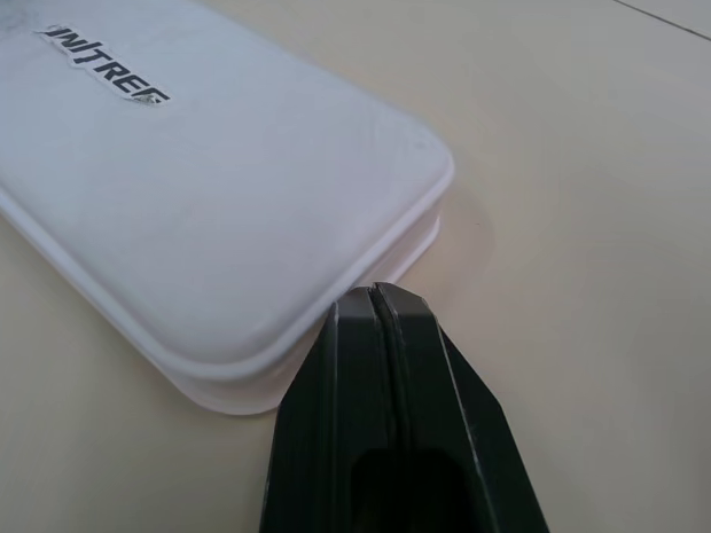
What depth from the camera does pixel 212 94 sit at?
11.9 cm

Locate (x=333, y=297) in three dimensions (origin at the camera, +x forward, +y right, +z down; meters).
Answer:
(0.087, -0.004, 0.006)

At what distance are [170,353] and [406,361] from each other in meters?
0.043

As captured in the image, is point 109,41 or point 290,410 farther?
point 109,41

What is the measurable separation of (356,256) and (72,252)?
0.057 m

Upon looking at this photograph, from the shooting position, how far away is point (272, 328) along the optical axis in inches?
3.19

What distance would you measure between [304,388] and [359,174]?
0.056 m

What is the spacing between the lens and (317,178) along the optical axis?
0.337ft

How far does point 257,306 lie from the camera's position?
0.271 feet

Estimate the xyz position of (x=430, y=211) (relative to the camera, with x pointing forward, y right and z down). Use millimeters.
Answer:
(109, 18, -13)

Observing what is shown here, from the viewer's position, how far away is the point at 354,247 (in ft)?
0.304

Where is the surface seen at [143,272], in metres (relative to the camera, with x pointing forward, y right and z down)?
(0.086, -0.041, 0.001)

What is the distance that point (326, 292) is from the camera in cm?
8.7

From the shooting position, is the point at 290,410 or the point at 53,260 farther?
the point at 53,260

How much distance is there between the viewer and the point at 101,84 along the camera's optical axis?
0.393ft

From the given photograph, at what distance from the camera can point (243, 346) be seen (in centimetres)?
7.9

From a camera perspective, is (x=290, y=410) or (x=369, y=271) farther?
(x=369, y=271)

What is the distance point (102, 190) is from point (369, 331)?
0.231 ft

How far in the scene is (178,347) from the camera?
0.079 metres

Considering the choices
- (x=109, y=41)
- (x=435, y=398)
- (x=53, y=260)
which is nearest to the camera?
(x=435, y=398)

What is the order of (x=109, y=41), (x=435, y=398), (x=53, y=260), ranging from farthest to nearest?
(x=109, y=41) → (x=53, y=260) → (x=435, y=398)

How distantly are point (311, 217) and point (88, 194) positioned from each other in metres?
0.050

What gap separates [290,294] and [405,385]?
0.104 ft
